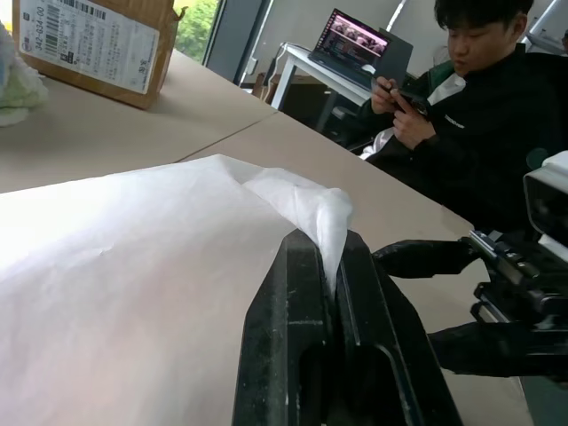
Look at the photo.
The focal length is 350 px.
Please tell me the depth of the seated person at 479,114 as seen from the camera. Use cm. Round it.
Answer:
86 cm.
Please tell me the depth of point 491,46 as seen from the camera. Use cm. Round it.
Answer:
82 cm.
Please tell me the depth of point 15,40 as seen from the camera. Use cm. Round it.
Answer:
34 cm.
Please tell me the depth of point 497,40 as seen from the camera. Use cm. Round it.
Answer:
81 cm.
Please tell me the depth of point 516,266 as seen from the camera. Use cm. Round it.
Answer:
16 cm.
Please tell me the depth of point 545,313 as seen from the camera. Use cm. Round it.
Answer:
14 cm.
